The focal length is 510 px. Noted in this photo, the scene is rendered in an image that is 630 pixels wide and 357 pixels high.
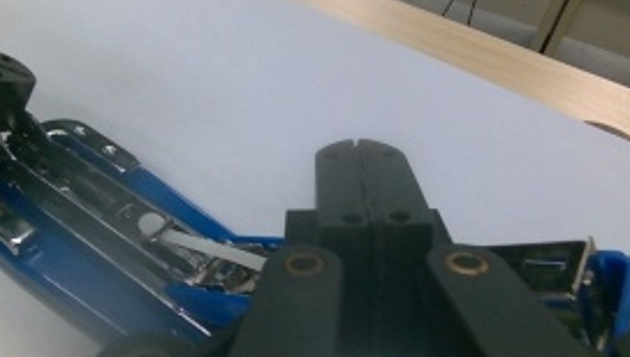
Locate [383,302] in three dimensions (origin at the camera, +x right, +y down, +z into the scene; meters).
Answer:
(0.011, 0.019, 0.079)

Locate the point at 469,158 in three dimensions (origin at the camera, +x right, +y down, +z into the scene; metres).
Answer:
(0.073, -0.010, 0.239)

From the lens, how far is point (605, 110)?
1.051ft

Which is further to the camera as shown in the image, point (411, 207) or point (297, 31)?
point (297, 31)

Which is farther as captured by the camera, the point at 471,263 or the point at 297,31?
the point at 297,31

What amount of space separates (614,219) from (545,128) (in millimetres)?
61

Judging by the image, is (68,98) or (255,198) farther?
(68,98)

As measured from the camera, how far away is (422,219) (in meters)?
0.08

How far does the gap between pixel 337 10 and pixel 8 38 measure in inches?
8.65

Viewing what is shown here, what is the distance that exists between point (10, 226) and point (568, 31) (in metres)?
1.40

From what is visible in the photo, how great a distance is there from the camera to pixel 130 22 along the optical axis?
0.29 meters

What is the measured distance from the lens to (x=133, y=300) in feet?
0.51

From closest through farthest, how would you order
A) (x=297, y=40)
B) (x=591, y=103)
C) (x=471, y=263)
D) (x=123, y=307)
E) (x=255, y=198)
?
(x=471, y=263), (x=123, y=307), (x=255, y=198), (x=297, y=40), (x=591, y=103)

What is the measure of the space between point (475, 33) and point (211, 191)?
263 mm

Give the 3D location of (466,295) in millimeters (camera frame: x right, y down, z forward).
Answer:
(18, 14, 62)

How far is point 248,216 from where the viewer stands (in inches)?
7.85

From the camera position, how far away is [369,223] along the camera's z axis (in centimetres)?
7.7

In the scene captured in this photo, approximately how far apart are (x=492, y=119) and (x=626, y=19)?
1197 mm

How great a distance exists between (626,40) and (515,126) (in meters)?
1.21

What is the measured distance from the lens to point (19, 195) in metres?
0.17

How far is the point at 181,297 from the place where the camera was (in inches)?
5.17

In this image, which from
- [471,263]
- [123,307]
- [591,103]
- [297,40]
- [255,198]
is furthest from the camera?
[591,103]

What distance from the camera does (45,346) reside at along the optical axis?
0.15m
